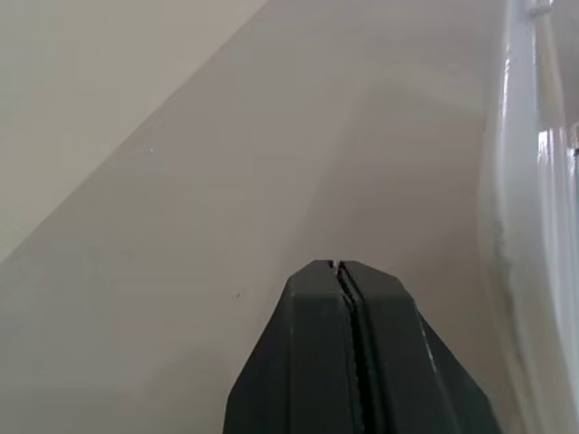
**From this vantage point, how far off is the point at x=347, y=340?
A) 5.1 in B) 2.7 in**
B) 2.7 in

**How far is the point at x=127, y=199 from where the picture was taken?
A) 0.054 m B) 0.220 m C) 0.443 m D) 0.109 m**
B) 0.220 m

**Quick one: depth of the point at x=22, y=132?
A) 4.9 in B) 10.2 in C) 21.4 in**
B) 10.2 in

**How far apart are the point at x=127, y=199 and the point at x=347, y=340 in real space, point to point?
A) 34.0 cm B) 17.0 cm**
B) 17.0 cm

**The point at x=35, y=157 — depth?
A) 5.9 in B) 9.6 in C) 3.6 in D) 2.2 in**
B) 9.6 in

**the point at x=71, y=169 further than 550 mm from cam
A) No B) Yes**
A) No

